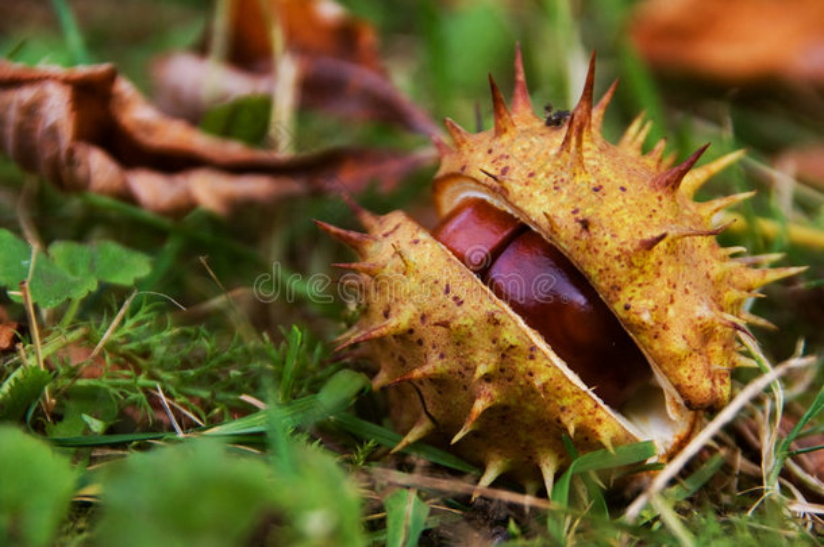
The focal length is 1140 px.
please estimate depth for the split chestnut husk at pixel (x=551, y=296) 0.153 meters
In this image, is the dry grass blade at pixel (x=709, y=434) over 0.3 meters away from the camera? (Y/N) N
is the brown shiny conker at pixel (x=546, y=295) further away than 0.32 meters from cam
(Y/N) N
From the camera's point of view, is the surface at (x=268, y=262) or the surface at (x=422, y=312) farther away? The surface at (x=268, y=262)
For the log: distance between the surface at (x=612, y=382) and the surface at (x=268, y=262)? 0.073 meters
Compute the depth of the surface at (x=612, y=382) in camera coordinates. 0.155 meters
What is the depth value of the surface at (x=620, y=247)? 0.148 meters
